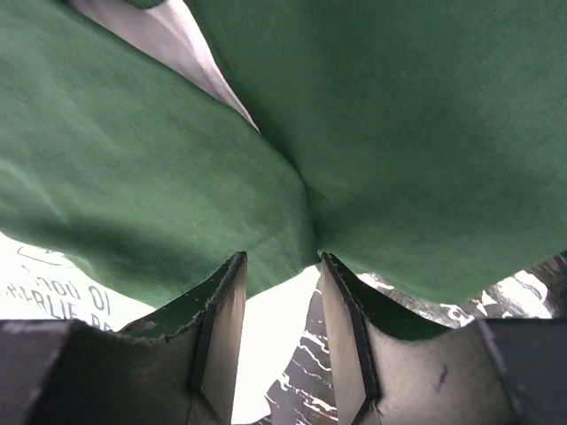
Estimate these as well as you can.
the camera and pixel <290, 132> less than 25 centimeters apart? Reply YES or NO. YES
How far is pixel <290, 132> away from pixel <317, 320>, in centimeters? They're about 12.8 centimeters apart.
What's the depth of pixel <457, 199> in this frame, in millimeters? 149 millimeters.
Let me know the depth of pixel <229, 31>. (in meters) It's 0.140 meters away.
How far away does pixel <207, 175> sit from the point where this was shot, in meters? 0.167 meters, roughly.
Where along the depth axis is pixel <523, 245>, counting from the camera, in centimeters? It's about 14.7 centimeters away.
